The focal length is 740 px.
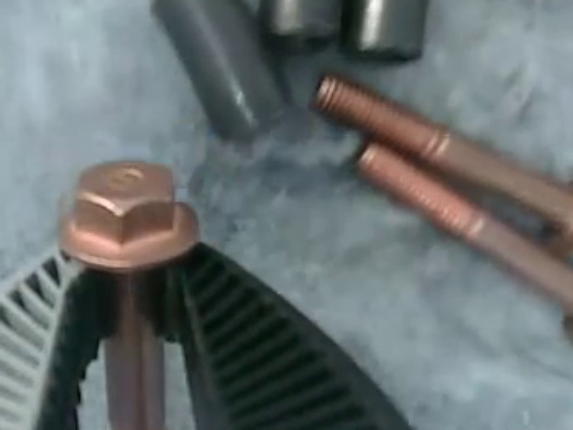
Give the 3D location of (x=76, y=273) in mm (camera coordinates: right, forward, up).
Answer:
(-32, 111, -9)

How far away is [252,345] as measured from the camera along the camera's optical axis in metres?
0.105

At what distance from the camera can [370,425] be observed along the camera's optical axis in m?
0.092

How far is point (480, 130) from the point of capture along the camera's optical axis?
0.499ft

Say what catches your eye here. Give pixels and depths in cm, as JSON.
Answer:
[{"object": "bolt", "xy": [137, 379], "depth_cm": 12.4}]

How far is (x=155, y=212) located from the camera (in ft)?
0.369

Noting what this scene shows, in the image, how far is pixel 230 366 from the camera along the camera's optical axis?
102 mm

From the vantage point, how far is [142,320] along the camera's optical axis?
0.390 ft

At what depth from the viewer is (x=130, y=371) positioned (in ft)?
0.403

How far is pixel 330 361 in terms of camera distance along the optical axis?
0.334 ft
